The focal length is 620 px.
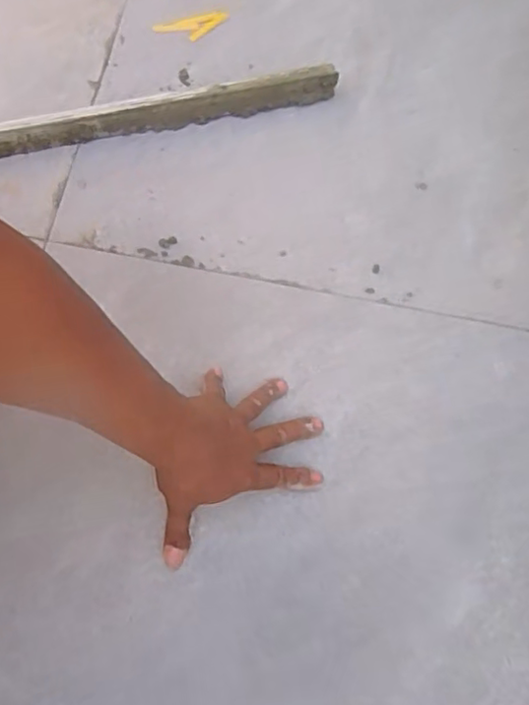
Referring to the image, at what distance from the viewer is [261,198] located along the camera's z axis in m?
0.674

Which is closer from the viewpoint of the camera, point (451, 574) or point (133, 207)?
point (451, 574)

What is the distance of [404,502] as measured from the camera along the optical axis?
1.890 ft

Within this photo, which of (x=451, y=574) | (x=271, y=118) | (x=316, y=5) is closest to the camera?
(x=451, y=574)

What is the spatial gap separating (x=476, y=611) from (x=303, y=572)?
137 mm

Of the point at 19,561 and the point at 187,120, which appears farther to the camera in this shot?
the point at 187,120

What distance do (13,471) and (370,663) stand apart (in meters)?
0.328

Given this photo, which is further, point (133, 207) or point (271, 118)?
point (271, 118)

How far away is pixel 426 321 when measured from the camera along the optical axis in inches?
25.53

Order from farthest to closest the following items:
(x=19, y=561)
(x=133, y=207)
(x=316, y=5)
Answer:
(x=316, y=5) > (x=133, y=207) > (x=19, y=561)

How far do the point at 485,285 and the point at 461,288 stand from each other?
2.4 centimetres

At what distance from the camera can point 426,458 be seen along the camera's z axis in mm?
595

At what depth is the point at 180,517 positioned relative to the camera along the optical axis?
1.647 feet

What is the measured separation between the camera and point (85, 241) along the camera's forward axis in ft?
2.023

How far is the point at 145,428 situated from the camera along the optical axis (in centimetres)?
40.4

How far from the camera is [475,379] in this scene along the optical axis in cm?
63.5

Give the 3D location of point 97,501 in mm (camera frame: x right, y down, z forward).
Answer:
(-149, 127, 524)

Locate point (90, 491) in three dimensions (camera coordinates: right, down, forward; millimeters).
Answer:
(-156, 119, 525)

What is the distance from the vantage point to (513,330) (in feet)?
2.165

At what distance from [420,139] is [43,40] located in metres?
0.461

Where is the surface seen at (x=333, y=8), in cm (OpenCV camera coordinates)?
(7.9, -44.1, 79.3)

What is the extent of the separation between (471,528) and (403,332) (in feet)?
0.603

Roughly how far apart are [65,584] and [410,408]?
0.345 meters
